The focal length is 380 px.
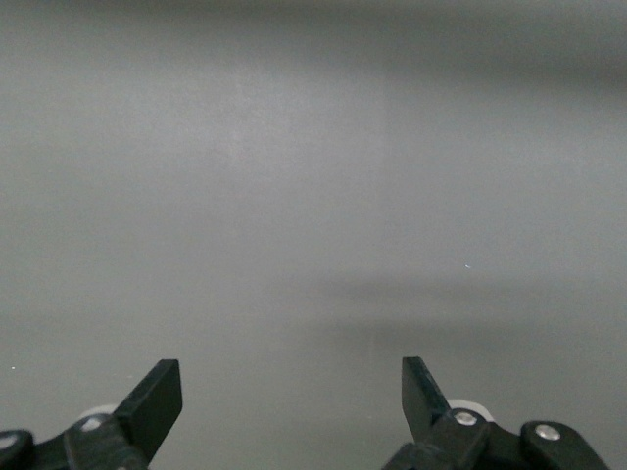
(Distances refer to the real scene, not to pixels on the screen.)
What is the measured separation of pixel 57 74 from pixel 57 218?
208 millimetres

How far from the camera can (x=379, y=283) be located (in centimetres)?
57.4

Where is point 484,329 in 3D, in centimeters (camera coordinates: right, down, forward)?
(25.9, 13.9, 58.2)

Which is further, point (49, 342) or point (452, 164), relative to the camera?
point (49, 342)

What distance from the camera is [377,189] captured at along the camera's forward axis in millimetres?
555

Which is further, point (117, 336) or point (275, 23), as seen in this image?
point (117, 336)

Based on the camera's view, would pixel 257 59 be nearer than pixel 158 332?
Yes

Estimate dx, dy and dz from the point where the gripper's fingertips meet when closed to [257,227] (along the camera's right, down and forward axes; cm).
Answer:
(-7.8, -7.9, 40.1)

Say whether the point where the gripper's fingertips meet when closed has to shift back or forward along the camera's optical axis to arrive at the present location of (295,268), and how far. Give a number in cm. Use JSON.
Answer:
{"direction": "forward", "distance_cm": 40.9}

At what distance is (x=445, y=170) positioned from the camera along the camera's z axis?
55.0 cm

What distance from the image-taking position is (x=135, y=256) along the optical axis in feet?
1.883

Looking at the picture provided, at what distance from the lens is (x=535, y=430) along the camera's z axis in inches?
3.90

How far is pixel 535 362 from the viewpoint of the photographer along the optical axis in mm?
589

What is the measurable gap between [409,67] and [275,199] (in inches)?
10.50

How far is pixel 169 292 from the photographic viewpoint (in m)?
0.581

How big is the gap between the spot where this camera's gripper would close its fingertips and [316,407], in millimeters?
486

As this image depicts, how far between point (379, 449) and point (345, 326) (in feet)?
0.715

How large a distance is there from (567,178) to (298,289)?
428 mm

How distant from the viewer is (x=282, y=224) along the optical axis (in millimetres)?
564

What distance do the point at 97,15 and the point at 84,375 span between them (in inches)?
21.32

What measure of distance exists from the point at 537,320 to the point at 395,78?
422 mm

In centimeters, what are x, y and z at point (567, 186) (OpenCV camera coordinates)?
(36.8, -7.7, 55.1)

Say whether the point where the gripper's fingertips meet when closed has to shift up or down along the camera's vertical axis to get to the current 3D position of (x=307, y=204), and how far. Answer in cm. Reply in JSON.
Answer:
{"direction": "up", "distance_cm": 11.4}

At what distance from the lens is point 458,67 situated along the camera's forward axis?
530mm

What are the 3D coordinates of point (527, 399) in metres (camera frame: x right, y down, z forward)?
(0.335, 0.256, 0.598)
